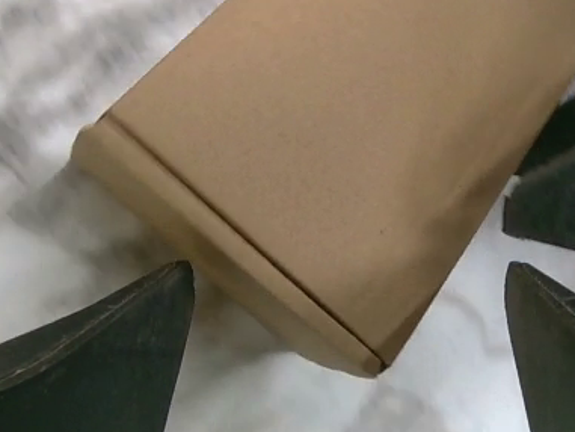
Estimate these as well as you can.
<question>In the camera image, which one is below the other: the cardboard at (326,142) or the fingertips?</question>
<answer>the fingertips</answer>
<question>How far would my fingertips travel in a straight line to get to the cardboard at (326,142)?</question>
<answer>roughly 3.4 cm</answer>
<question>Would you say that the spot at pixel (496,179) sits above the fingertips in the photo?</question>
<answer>yes</answer>
